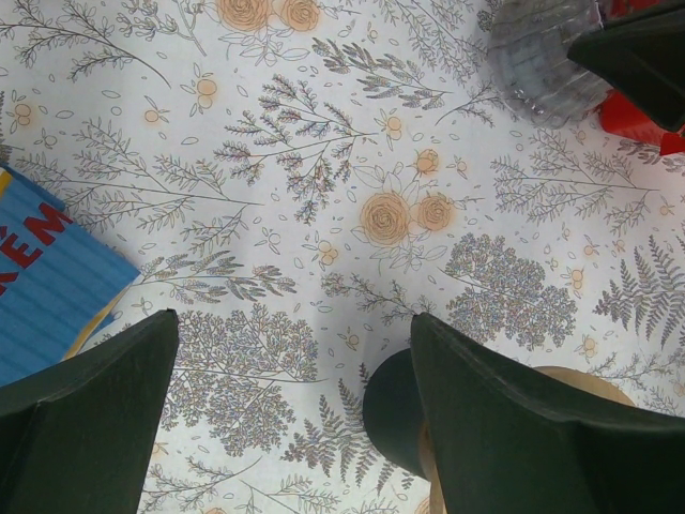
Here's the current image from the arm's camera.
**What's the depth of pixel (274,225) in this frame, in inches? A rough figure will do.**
13 inches.

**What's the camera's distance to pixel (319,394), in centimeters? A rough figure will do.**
33 centimeters.

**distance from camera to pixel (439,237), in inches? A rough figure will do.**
14 inches.

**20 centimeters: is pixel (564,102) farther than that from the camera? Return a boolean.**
True

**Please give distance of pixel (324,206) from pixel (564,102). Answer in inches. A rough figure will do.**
8 inches.

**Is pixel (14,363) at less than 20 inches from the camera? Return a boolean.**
True

